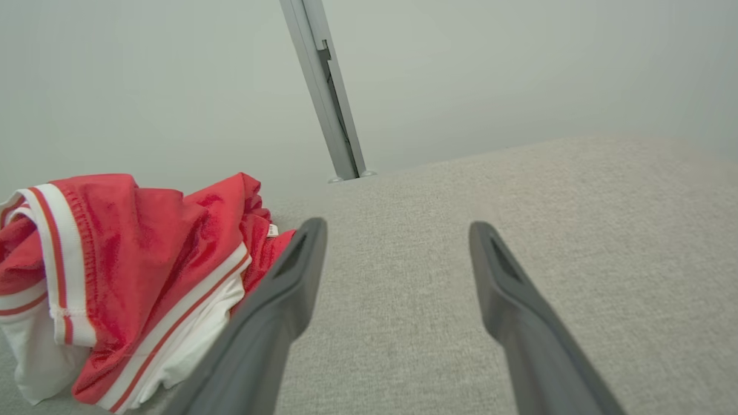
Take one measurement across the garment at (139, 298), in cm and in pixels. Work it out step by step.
Physical size: about 12.7 cm
Endpoints: (139, 187), (140, 403)
Size in pixels = sqrt((140 - 139)^2 + (403 - 187)^2) = 216 px
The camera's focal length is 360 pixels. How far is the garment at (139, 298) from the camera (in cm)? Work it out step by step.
Distance = focal length * physical size / size in pixels = 360 * 12.7 / 216 = 21.2 cm
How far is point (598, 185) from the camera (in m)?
0.32
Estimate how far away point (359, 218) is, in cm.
34.7
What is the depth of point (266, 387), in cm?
6.5
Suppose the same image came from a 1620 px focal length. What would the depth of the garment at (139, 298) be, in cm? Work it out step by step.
Distance = focal length * physical size / size in pixels = 1620 * 12.7 / 216 = 95.2 cm
